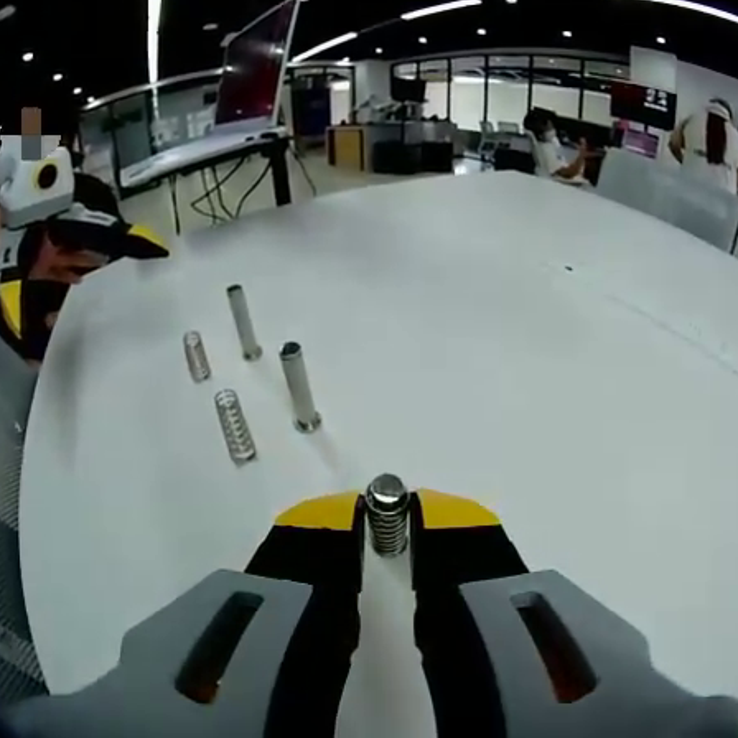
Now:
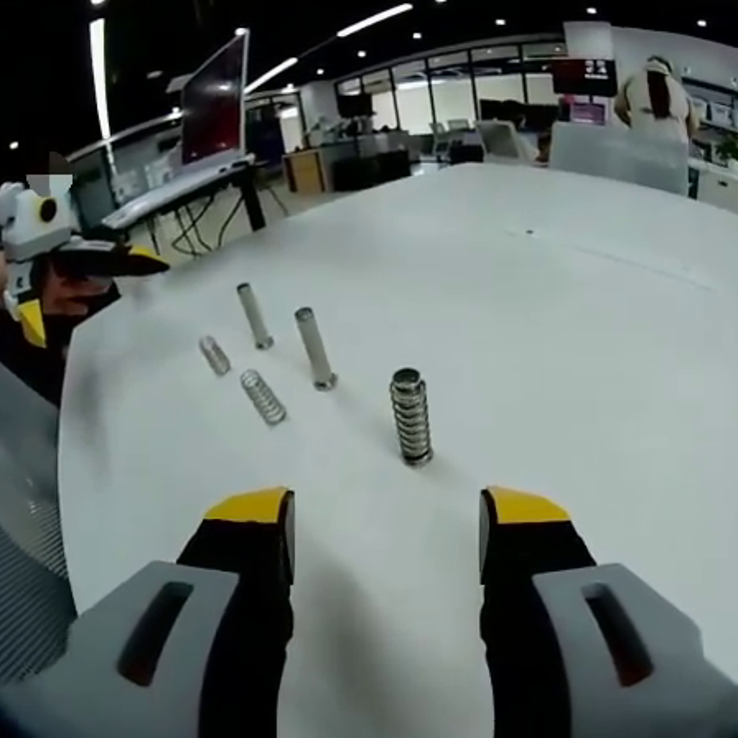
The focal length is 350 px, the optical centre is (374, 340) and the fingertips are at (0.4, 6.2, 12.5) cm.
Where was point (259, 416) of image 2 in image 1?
[226, 448]
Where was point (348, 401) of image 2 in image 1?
[329, 450]
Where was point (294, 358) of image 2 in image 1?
[278, 384]
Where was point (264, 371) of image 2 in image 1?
[242, 393]
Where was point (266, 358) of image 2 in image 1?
[250, 372]
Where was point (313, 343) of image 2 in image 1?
[298, 383]
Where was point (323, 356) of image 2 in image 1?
[308, 397]
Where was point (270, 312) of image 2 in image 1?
[268, 312]
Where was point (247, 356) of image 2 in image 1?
[230, 367]
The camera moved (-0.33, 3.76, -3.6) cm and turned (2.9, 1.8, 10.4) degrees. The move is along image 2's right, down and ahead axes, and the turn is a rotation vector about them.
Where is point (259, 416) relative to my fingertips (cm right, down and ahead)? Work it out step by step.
In image 1: (226, 448)
Lens distortion: too large to triangulate
Estimated depth ≈ 22.0 cm
Right of the camera ≈ -7.7 cm
Down from the camera ≈ 5.1 cm
Offset = (right, down, depth) - fingertips = (-7.7, 5.1, 22.0) - (0.4, 6.2, 12.5) = (-8.1, -1.1, 9.5) cm
If I closed now, would that point be between the fingertips? no
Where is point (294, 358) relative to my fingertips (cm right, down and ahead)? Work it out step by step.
In image 1: (278, 384)
Lens distortion: small
Without the rotation = (278, 384) rotated by (-2.9, -1.8, -10.4) degrees = (277, 420)
Shift in y = 420 - 358 = 62 px
Pixels from centre = 420 - 340 = 80 px
Depth = (focal length * move down - pixels from centre * move ahead) / shift = (350 * 3.76 - 80 * (-3.6)) / 62 = (1316 - (-288)) / 62 = 1604 / 62 = 25.9 cm
Right of the camera ≈ -6.1 cm
Down from the camera ≈ 1.4 cm
Offset = (right, down, depth) - fingertips = (-6.1, 1.4, 25.9) - (0.4, 6.2, 12.5) = (-6.5, -4.8, 13.4) cm
If I closed now, would that point be between the fingertips? no
